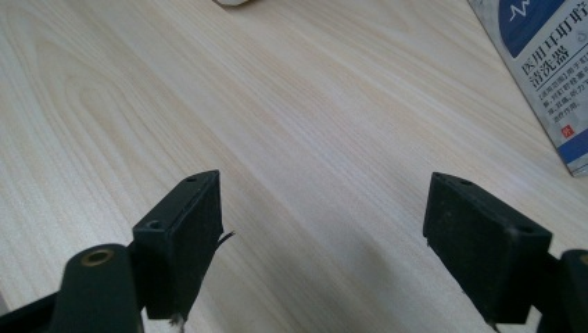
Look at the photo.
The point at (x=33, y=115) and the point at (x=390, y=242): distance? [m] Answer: Around 0.189m, point to point.
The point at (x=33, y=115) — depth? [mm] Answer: Around 157mm.
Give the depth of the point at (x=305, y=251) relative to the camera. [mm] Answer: It's about 128mm away.
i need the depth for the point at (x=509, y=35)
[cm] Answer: Roughly 16.7cm.
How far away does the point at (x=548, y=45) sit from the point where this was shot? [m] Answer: 0.145m, roughly.
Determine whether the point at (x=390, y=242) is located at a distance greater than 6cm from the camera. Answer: yes
